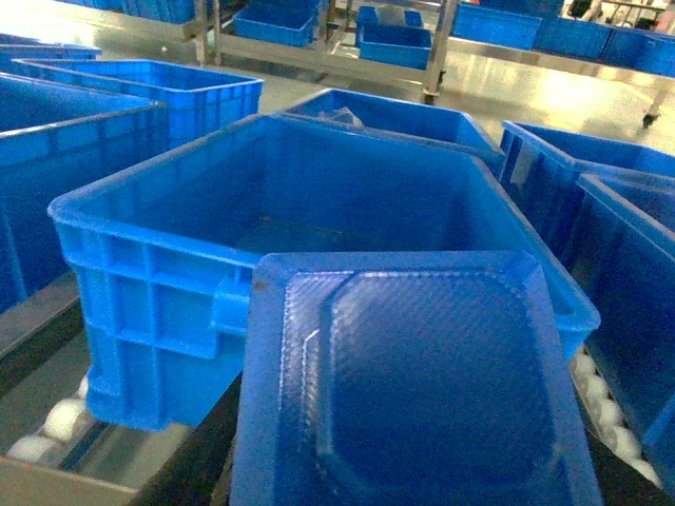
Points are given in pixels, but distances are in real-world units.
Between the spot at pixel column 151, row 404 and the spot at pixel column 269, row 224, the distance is 38.8 centimeters.
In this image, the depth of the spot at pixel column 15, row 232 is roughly 38.2 centimeters.
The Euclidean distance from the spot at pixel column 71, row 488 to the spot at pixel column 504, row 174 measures 93.5 centimeters.
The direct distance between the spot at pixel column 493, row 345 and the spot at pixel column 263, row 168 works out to 60.6 centimeters.
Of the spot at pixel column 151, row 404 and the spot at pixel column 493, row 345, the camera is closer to the spot at pixel column 493, row 345.
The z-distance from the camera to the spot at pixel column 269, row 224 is 65.1 centimeters.
